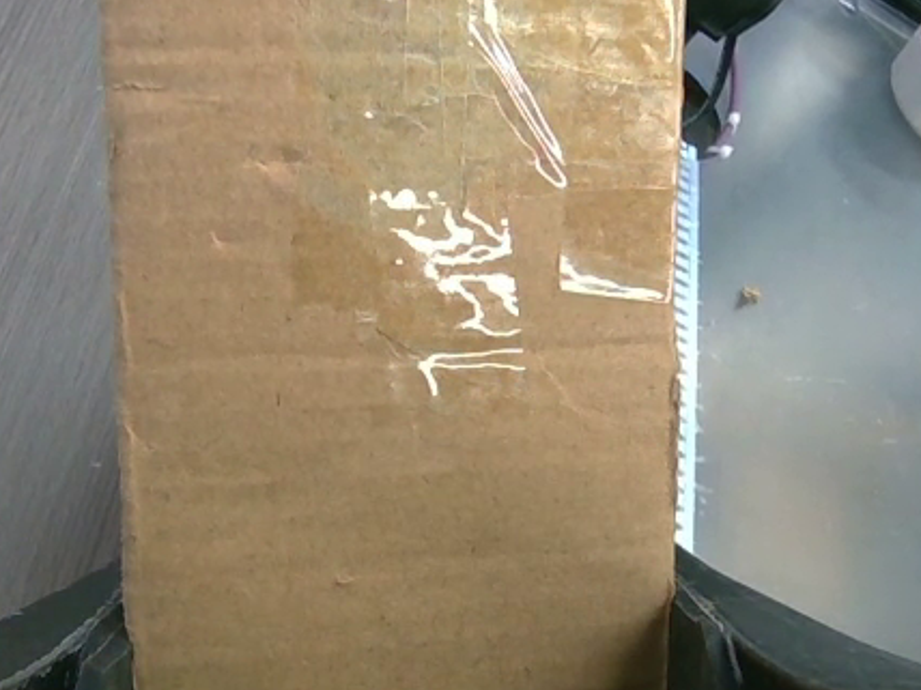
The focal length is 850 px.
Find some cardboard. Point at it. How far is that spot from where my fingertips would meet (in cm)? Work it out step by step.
Where the fingertips would meet: pixel (415, 525), depth ≈ 14.9 cm
Cardboard: pixel (397, 115), depth ≈ 8.8 cm
Forward = object depth - fingertip depth = 8.8 - 14.9 = -6.1 cm
Right of the fingertips ≈ -0.1 cm
Down from the fingertips ≈ -5.0 cm
Straight-line distance = √(forward² + right² + down²) = √((-6.1)² + (-0.1)² + (-5.0)²) = 7.9 cm
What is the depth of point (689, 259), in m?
0.549
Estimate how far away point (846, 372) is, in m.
0.575
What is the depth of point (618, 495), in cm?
9.6
